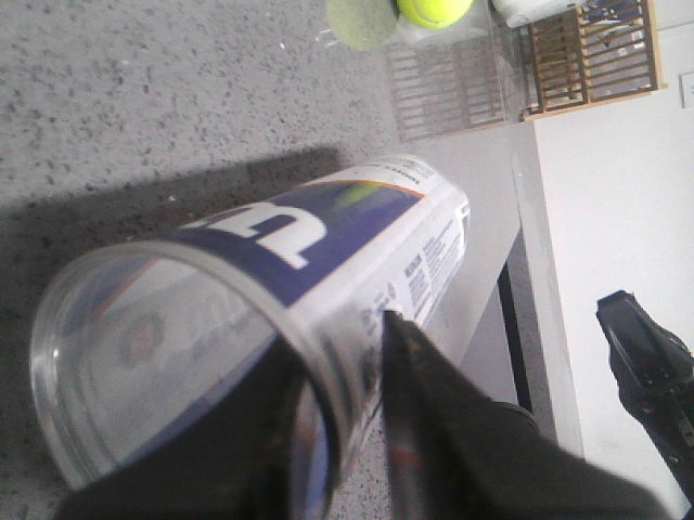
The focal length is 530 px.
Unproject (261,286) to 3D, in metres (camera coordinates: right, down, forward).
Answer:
(-0.017, 0.010, 0.104)

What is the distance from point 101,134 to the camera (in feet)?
0.52

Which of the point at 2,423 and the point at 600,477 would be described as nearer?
the point at 600,477

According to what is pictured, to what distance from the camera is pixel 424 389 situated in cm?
8.8

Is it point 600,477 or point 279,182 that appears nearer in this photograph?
point 600,477

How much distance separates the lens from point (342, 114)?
0.32 metres

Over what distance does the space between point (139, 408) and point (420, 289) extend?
0.09 m

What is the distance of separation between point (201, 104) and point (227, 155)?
0.85 inches

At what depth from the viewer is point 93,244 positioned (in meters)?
0.15

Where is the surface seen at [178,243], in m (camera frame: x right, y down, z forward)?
(-0.035, 0.002, 0.112)

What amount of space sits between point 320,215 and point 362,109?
0.22m

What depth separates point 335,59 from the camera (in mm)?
315

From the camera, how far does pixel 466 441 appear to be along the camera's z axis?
0.07 meters

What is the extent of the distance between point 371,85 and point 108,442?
28.5cm

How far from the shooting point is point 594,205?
1.18 metres

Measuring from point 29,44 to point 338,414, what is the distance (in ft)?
0.40

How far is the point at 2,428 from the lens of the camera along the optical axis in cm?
12.4

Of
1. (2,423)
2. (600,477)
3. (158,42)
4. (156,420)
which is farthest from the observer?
(158,42)

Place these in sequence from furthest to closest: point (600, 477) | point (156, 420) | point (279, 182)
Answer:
point (279, 182), point (156, 420), point (600, 477)

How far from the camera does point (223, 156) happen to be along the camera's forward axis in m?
0.21

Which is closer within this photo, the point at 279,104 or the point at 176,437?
the point at 176,437

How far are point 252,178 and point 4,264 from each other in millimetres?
109

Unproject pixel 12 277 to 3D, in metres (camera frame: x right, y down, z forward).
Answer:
(-0.082, 0.010, 0.130)
